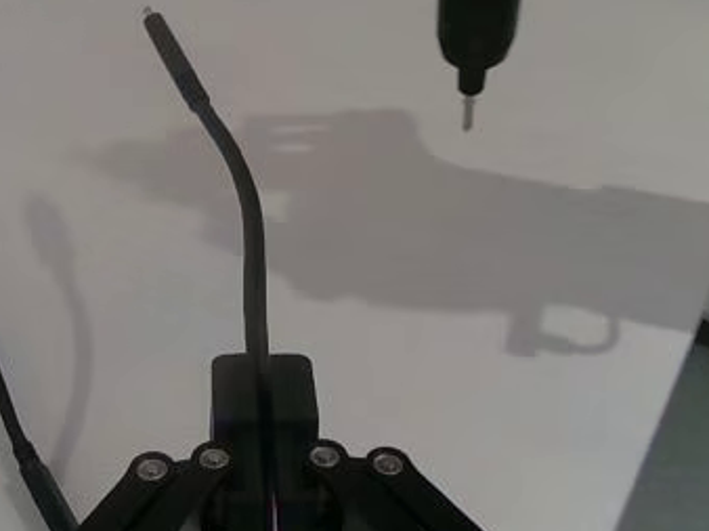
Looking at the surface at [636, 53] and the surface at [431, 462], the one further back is the surface at [636, 53].
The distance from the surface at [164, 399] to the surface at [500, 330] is 124 millimetres.
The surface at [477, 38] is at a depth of 219 millimetres.
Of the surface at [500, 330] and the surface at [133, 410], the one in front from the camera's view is the surface at [133, 410].
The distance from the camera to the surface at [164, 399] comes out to 273 millimetres.
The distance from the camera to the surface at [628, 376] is 305 millimetres.
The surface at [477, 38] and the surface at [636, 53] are 242 millimetres apart.
